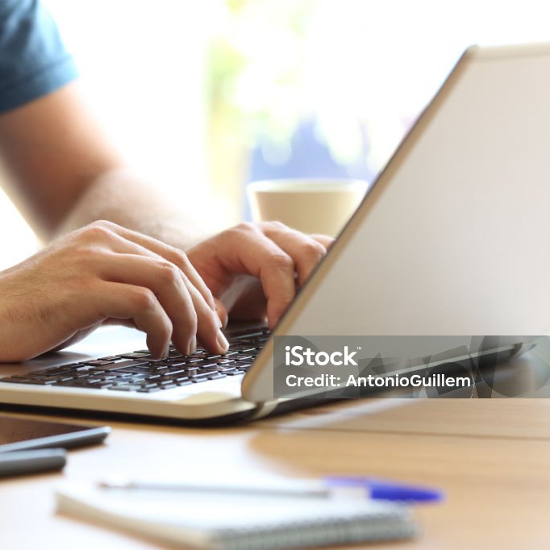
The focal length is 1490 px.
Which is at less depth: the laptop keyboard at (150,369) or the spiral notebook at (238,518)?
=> the spiral notebook
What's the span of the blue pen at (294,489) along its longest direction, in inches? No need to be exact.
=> around 5 in
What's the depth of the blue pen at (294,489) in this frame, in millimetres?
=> around 595 mm
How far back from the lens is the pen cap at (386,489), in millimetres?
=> around 594 mm
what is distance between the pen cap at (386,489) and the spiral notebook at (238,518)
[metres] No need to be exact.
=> around 0.07 m
